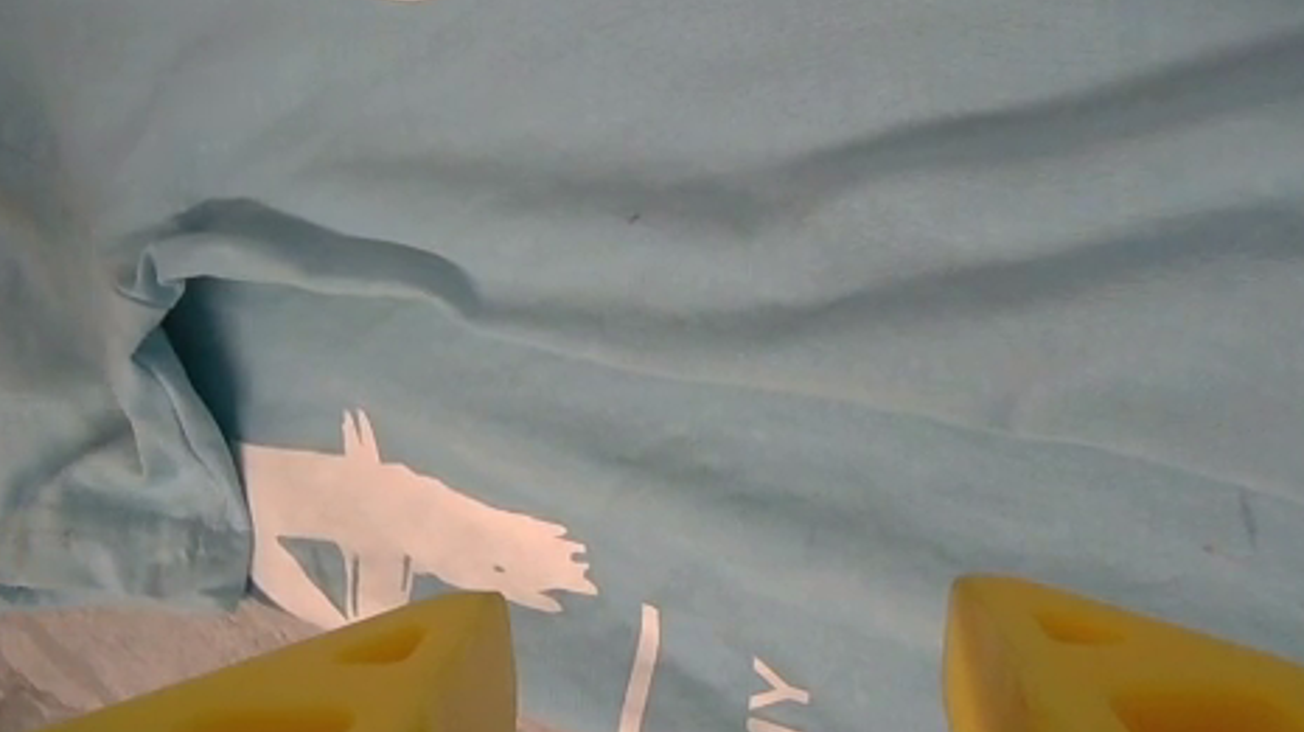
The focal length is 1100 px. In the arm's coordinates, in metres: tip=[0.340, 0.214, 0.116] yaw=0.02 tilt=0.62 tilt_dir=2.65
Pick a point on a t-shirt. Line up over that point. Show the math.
T-shirt: pixel (994, 166)
Where the gripper would land: (1049, 351)
Error right in the picture ≈ -0.009 m
Error up in the picture ≈ 0.030 m
Picture right, in the arm's axes = (cos(yaw), sin(yaw)) = (cos(0.02), sin(0.02)) = (1.000, 0.020)
Picture up, in the arm's axes = (-sin(yaw), cos(yaw)) = (-0.020, 1.000)
Move = error right * picture right + error up * picture up = -0.009 * (1.000, 0.020) + 0.030 * (-0.020, 1.000) = (-0.010, 0.030) m
New position = tip + move = (0.340, 0.214) + (-0.010, 0.030) = (0.330, 0.244) m
Distance to move = sqrt((-0.010)^2 + 0.030^2) = 0.032 m
Lined up before the move (within 0.02 m)? 0.032 >= 0.02, so no
